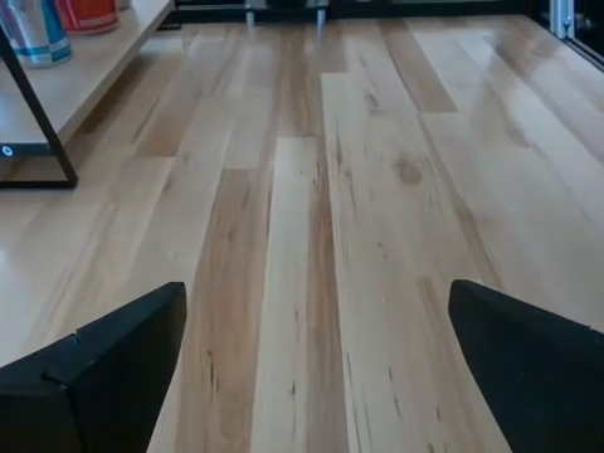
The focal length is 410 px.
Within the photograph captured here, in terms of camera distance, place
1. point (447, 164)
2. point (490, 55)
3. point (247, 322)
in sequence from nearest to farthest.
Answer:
point (247, 322), point (447, 164), point (490, 55)

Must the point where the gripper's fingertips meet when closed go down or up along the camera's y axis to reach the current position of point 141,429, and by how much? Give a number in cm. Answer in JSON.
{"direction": "down", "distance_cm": 2.1}

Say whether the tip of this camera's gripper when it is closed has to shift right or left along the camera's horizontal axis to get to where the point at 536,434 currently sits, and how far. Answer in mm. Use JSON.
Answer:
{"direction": "right", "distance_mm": 39}

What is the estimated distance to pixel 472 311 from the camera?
0.098 metres

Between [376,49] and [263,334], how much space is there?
0.440m

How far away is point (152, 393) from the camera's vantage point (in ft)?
0.277

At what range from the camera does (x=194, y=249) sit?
27.1cm

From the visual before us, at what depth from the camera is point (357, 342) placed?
219 millimetres

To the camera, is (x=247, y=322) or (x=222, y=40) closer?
(x=247, y=322)

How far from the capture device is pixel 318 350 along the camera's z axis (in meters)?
0.216

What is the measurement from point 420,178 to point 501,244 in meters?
0.083

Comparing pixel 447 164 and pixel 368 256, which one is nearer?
pixel 368 256

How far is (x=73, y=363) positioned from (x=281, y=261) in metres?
0.202

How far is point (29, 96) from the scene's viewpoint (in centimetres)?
26.3

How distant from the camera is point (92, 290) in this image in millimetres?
245

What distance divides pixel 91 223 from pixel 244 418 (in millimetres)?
187

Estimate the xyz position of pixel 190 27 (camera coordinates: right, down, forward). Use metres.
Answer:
(-0.171, -0.306, 0.618)

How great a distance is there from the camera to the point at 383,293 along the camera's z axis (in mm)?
243

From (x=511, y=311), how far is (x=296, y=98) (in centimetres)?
38.3

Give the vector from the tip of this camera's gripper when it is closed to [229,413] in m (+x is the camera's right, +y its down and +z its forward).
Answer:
(-0.040, 0.069, 0.081)

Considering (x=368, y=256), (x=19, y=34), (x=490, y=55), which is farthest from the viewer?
(x=490, y=55)

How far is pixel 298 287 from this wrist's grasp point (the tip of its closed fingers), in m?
0.138

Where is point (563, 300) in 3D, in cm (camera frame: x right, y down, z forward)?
(15.0, 4.2, 23.9)

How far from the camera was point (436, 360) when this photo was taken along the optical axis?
21.1 centimetres

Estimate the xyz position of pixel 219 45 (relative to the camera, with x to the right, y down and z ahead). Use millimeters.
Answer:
(-114, -249, 557)

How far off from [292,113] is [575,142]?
0.255m

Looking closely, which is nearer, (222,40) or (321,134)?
(321,134)
